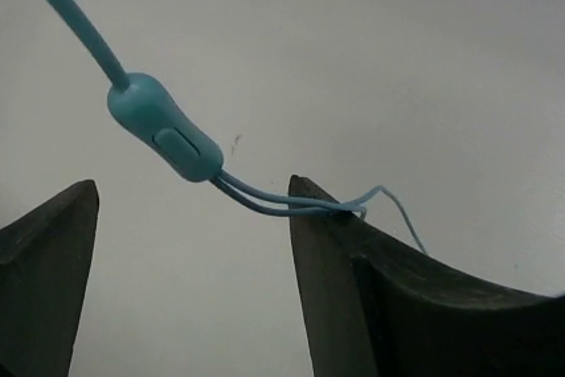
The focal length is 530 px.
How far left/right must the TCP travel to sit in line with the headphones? 0.3 inches to the left.
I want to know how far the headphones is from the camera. Roughly 3.8 inches.
